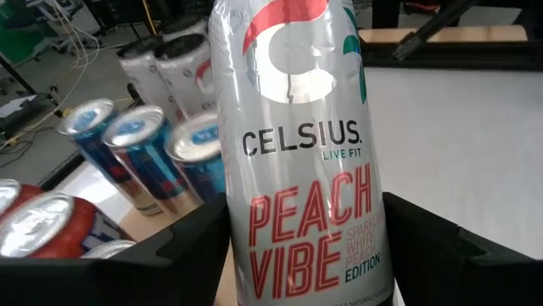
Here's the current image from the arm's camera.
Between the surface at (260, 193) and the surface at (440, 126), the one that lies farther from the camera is the surface at (440, 126).
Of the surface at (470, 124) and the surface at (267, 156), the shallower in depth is the surface at (267, 156).
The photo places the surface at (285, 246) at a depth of 0.078 m.
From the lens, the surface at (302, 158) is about 0.079 m away.
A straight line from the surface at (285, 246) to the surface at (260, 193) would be 0.017 m long.
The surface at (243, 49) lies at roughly 0.085 m from the camera.
